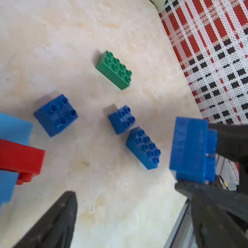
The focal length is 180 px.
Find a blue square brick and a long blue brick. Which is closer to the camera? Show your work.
Blue square brick: pixel (191, 150), depth ≈ 10.4 cm
Long blue brick: pixel (143, 148), depth ≈ 28.1 cm
Compare the depths: 10.4 < 28.1
Closer to the camera: blue square brick
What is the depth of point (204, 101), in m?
0.710
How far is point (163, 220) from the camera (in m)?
0.287
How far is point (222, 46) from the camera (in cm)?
65.3
